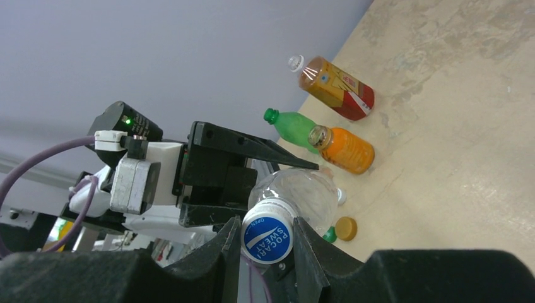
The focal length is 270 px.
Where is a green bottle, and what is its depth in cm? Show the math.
Pixel: (294, 125)
Endpoints: (287, 141), (300, 113)
Size in the image = sqrt((300 - 287)**2 + (141 - 113)**2) = 31 px
Physical size ~ 6.0 cm
Distance from the camera = focal length * physical size / size in the image = 270 * 6.0 / 31 = 52.3 cm
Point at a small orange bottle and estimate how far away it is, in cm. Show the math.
Pixel: (344, 149)
Endpoints: (310, 132), (371, 163)
Size in the image = sqrt((371 - 310)**2 + (163 - 132)**2) = 68 px
Physical size ~ 12.2 cm
Distance from the camera = focal length * physical size / size in the image = 270 * 12.2 / 68 = 48.4 cm
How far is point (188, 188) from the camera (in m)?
0.264
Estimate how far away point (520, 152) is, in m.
0.306
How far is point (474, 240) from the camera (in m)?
0.312
